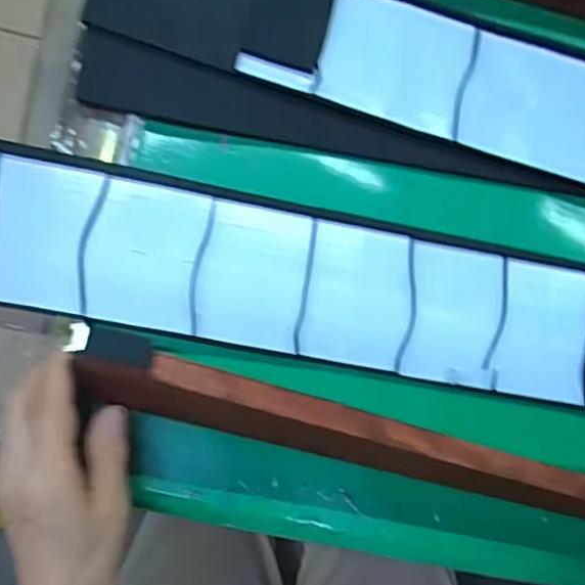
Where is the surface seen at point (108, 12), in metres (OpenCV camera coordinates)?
(-0.113, -0.166, 0.405)

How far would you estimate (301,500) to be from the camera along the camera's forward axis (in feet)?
1.17

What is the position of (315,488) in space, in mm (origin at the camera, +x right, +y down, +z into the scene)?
(14, 122, 359)

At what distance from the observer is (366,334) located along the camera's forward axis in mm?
388

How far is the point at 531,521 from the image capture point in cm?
37.9

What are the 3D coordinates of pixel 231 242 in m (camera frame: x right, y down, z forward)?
(-0.038, -0.027, 0.387)

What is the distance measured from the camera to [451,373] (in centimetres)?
39.0

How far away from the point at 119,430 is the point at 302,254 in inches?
6.34

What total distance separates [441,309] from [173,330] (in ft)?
0.56

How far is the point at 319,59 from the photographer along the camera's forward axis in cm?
42.6

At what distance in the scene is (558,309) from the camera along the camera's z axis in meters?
0.41

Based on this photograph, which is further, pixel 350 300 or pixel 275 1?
pixel 275 1

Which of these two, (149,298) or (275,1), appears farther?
(275,1)

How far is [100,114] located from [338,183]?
0.16 meters

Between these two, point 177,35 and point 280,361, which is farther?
point 177,35

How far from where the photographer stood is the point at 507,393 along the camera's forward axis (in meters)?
0.39

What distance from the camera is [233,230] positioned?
389 millimetres

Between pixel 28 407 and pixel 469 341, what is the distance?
26.8 centimetres

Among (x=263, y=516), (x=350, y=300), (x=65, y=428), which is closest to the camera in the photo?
(x=65, y=428)

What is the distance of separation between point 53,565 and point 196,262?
7.56 inches

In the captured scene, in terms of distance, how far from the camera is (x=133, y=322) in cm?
36.1

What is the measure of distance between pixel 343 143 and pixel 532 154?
0.12 metres

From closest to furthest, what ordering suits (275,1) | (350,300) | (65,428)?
(65,428) → (350,300) → (275,1)
